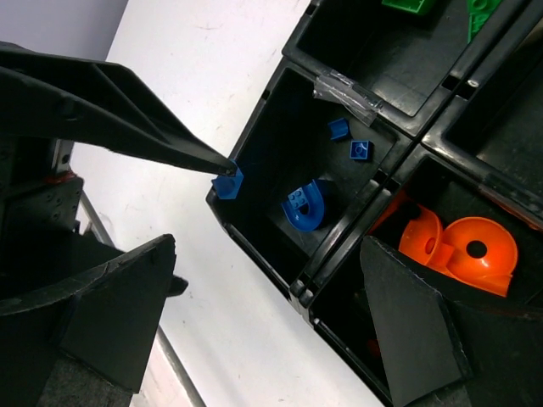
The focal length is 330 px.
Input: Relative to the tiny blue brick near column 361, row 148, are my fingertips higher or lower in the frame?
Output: lower
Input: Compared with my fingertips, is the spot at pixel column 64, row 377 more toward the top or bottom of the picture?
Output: bottom
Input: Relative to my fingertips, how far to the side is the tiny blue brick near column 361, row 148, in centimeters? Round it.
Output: 8 cm to the right
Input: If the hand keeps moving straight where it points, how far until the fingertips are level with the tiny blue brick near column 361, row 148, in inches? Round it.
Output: ~5 in
